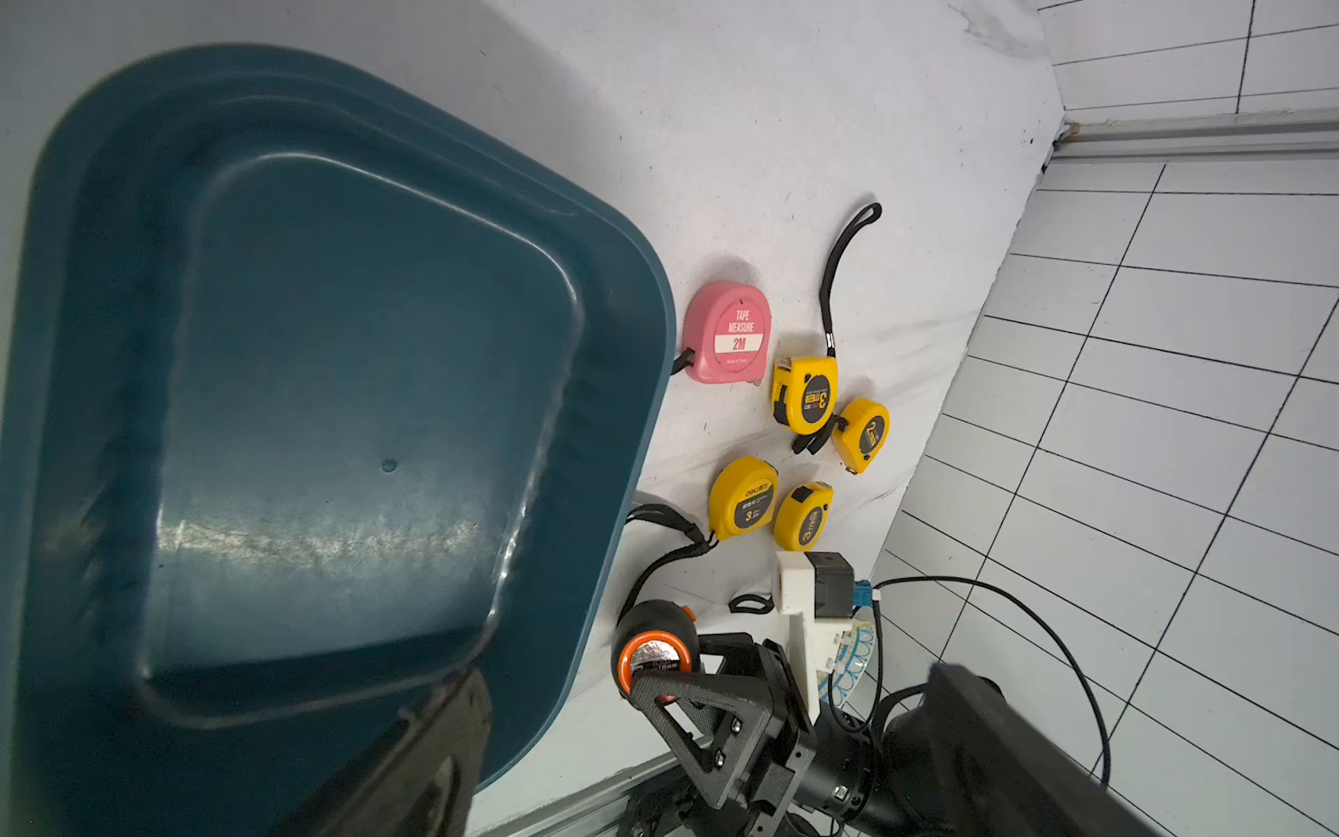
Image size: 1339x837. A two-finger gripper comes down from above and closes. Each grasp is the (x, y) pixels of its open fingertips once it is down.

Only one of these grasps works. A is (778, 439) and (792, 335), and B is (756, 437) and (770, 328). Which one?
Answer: A

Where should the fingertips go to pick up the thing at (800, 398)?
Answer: [[776, 444], [804, 329]]

